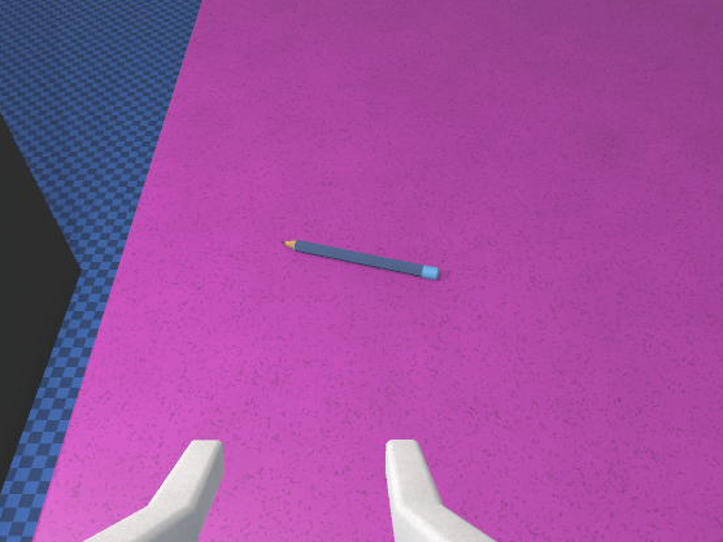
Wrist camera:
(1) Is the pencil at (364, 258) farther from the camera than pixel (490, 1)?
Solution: no
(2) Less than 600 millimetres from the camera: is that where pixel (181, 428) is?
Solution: yes
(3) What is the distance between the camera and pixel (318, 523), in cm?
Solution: approx. 28 centimetres
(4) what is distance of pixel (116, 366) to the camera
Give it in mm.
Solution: approx. 334 millimetres
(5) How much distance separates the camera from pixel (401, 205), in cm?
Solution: approx. 42 centimetres
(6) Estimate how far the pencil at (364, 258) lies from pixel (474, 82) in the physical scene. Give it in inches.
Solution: approx. 9 inches
